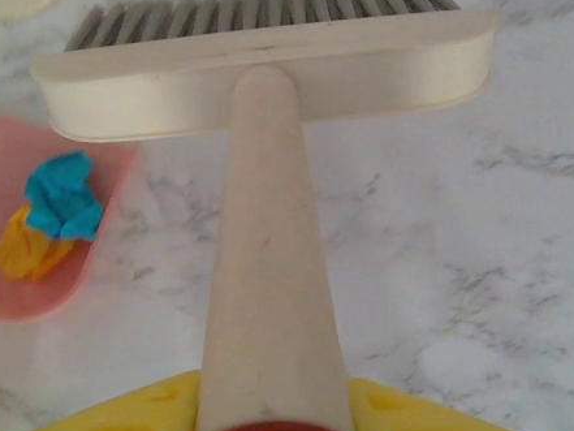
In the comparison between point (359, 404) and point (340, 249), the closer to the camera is point (359, 404).
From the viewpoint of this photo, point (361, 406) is 8 cm away.
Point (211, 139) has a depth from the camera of 33 cm.
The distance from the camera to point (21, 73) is 34 cm.
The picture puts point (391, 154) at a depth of 33 cm.
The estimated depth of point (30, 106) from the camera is 34 cm.
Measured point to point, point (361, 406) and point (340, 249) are 24 cm apart.
